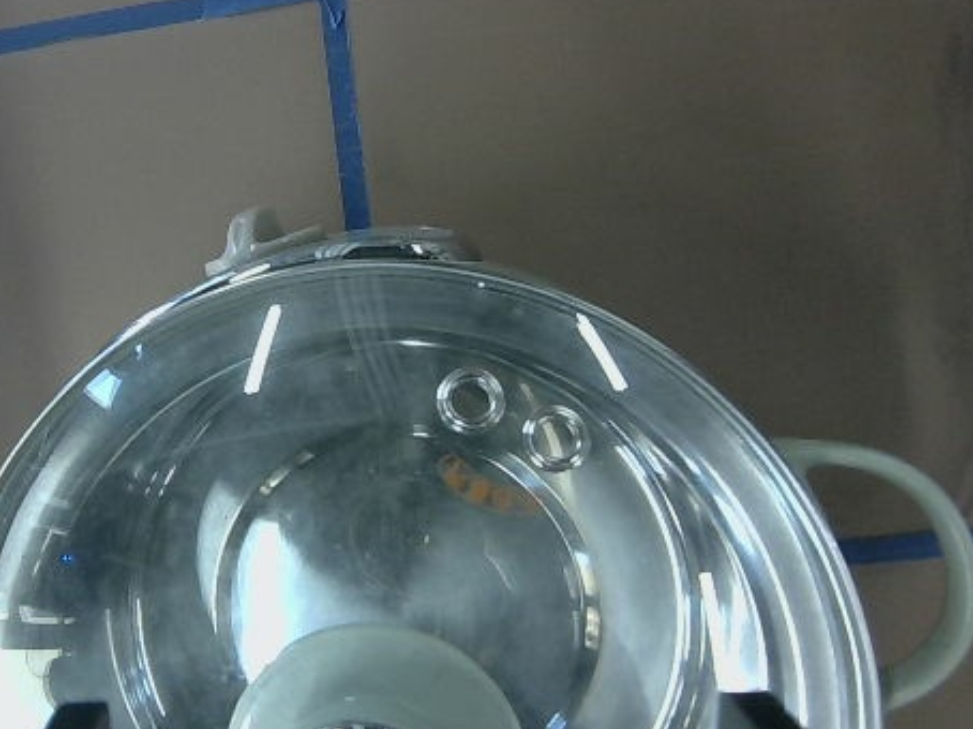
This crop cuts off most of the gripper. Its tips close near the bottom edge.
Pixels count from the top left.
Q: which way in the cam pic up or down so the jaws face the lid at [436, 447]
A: In my own camera frame, to point at the lid I have to go up.
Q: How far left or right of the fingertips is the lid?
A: To line the gripper up with the lid, it needs to move 1.8 cm right.
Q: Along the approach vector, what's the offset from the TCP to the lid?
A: Looking down the gripper's axis, the fingertips are behind the lid by 13.3 cm.
